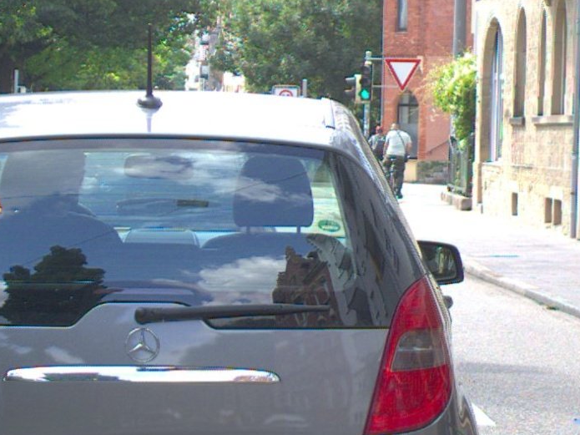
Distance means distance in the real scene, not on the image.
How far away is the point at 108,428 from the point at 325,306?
77cm

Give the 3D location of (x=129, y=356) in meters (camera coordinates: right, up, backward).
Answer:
(-0.40, -0.34, -7.06)

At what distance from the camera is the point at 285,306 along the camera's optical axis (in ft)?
24.7

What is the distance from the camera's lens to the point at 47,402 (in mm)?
7025

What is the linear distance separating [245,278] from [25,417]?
77cm

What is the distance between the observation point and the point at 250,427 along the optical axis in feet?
23.2

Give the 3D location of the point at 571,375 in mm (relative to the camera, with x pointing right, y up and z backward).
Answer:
(1801, -1004, -18365)

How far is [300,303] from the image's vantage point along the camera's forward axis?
23.5 ft

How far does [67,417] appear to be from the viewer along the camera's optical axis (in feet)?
23.0

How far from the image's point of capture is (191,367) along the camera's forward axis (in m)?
7.03

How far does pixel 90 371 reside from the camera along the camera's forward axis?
7014 mm

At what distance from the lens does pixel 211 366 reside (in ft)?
23.1

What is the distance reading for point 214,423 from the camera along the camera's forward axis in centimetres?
708

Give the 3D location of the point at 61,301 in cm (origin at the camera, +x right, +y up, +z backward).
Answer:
(-59, -21, -734)
